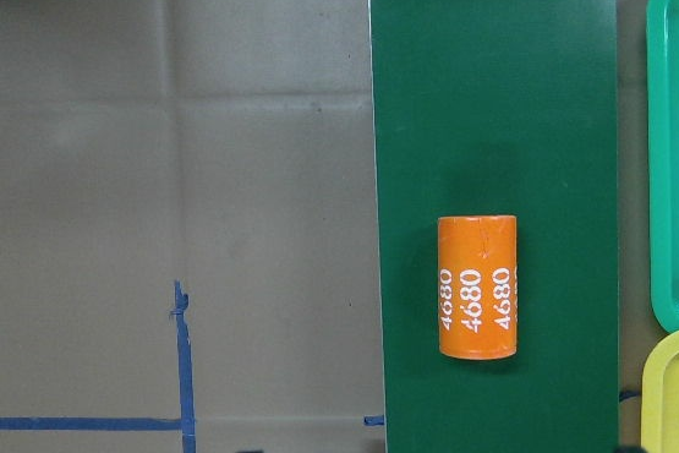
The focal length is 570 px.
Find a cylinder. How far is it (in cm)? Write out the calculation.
Location: (477, 245)
Endpoints: (477, 216), (477, 359)
Apparent size = 359 - 216 = 143 px
Actual size ≈ 8.4 cm
Distance from the camera = focal length × actual size / apparent size = 570 × 8.4 / 143 = 33.5 cm
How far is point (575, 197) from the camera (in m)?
0.350
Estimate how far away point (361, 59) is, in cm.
41.7
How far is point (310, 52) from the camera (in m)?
0.417
